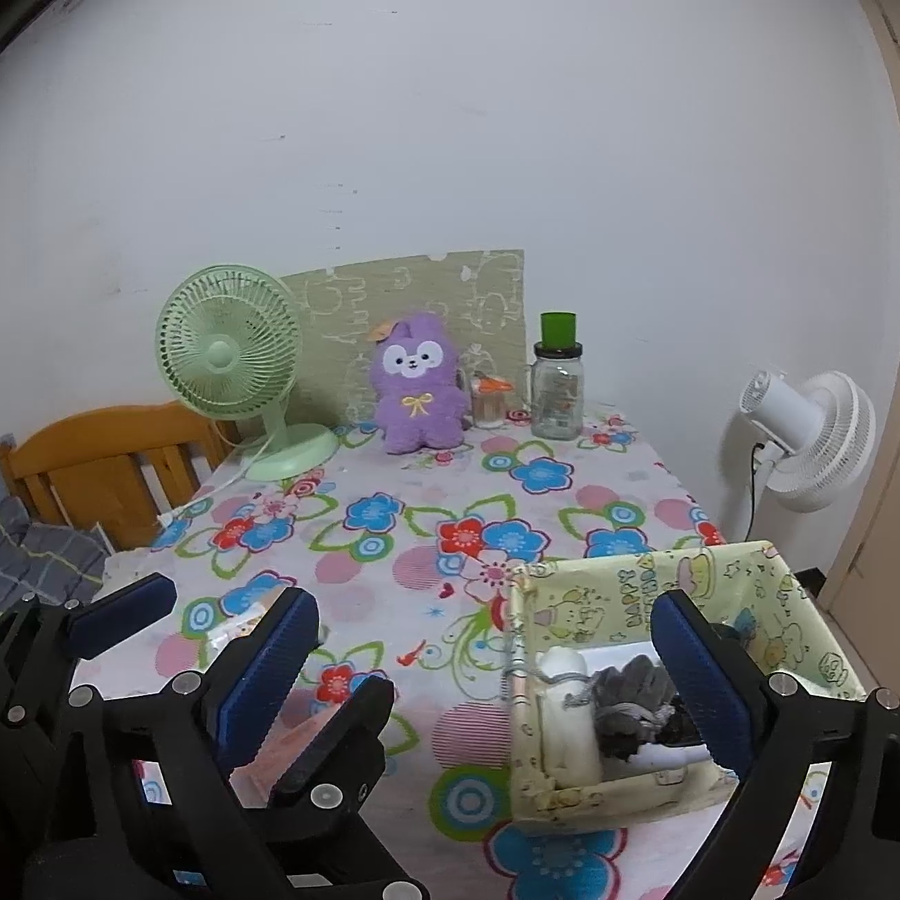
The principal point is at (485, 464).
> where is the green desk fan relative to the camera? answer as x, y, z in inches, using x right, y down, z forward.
(-12.7, -7.2, 17.5)
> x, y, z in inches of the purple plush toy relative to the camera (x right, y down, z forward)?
(-3.5, -3.8, 24.4)
